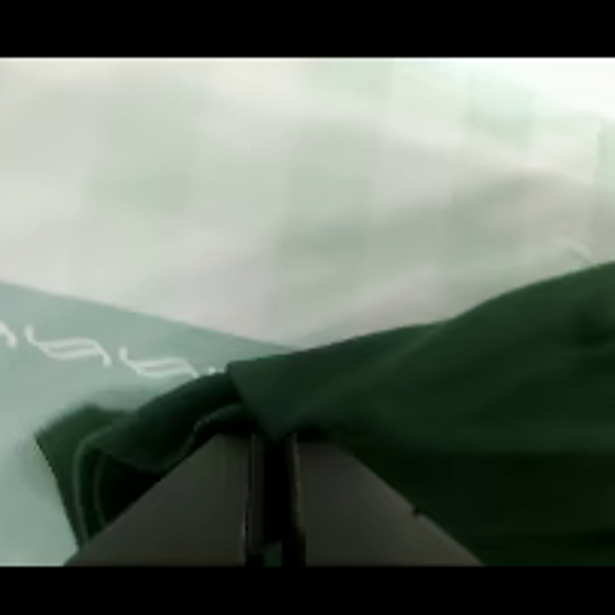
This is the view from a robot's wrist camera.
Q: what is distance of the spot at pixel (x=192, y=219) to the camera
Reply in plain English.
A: The distance between the lens and the spot at pixel (x=192, y=219) is 29.0 centimetres.
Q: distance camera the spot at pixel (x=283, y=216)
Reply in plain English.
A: The estimated depth of the spot at pixel (x=283, y=216) from the camera is 30.5 centimetres.
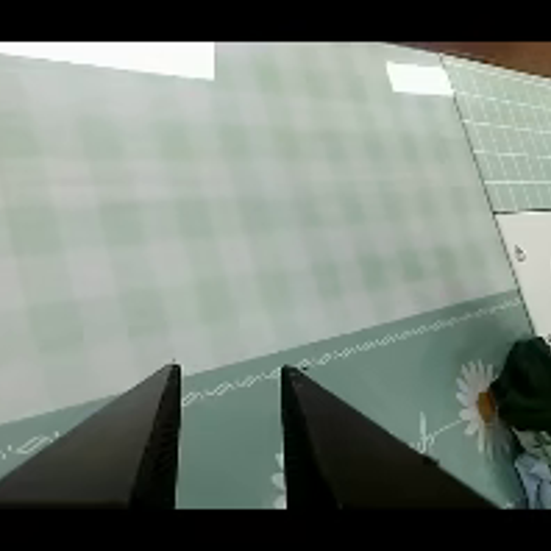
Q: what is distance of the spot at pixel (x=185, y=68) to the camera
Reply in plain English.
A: The distance between the lens and the spot at pixel (x=185, y=68) is 65.9 centimetres.
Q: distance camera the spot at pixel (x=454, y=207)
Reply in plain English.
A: The estimated depth of the spot at pixel (x=454, y=207) from the camera is 93.0 centimetres.
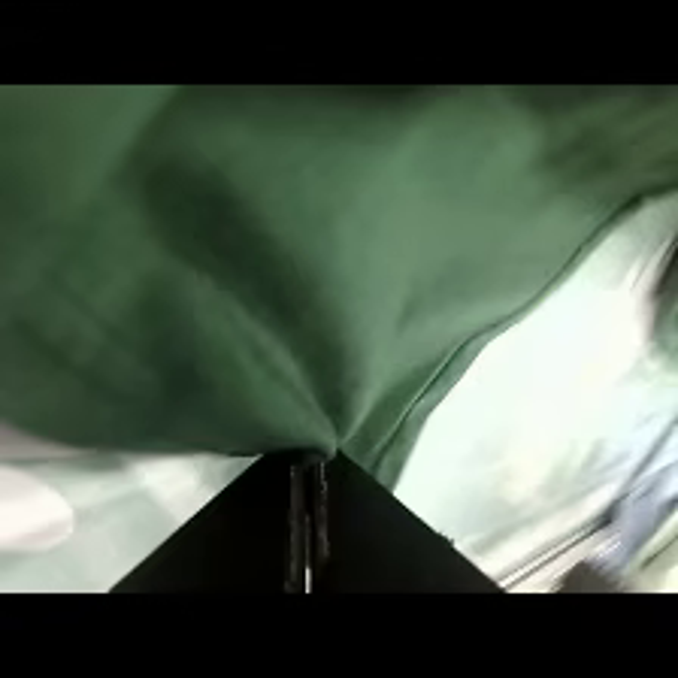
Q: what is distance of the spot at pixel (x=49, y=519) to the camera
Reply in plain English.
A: The distance between the lens and the spot at pixel (x=49, y=519) is 14.0 centimetres.
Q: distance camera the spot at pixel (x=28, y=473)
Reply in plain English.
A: The estimated depth of the spot at pixel (x=28, y=473) from the camera is 13.0 centimetres.
